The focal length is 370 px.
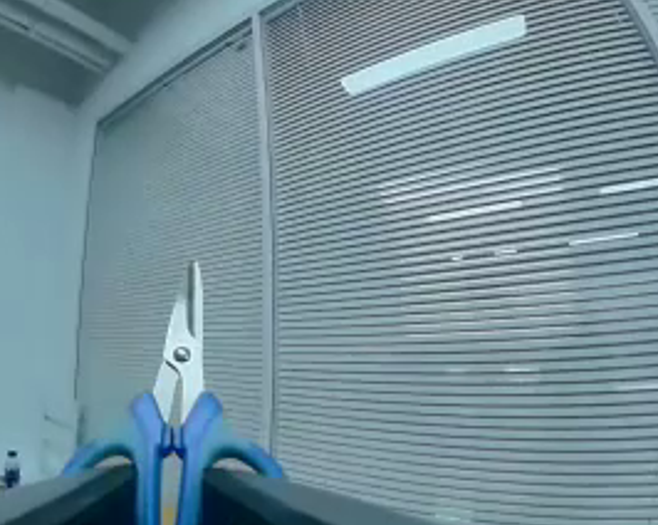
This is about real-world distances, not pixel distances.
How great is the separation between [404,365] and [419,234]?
31.3cm

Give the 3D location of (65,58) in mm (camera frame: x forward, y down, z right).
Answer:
(1912, -1443, -1619)

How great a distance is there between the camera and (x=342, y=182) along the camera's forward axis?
107.1 cm

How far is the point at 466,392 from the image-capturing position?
0.844 metres

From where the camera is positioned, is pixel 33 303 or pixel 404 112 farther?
pixel 33 303

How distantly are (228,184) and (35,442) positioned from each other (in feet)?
5.475

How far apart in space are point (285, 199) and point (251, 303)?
333 mm

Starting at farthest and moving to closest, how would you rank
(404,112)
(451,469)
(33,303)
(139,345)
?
(33,303) > (139,345) > (404,112) > (451,469)

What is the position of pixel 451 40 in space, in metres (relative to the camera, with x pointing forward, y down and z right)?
(1.008, -0.594, 0.365)

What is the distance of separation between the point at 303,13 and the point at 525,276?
1.102 metres

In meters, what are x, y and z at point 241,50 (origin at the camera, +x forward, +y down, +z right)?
(1.361, -0.837, -0.292)

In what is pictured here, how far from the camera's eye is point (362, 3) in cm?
115.1

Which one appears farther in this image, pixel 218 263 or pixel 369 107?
pixel 218 263

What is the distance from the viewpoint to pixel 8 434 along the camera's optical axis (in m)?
1.263

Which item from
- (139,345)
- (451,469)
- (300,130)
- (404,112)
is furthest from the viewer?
(139,345)

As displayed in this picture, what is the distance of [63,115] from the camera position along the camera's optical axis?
1.840 metres

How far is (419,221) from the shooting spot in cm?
96.5

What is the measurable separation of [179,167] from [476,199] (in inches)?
41.79

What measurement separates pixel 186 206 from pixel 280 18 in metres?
0.795

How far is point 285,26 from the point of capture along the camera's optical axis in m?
1.273

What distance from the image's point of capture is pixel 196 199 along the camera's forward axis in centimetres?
131.3

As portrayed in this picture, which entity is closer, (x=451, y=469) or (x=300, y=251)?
(x=451, y=469)

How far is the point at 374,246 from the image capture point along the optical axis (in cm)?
100.0
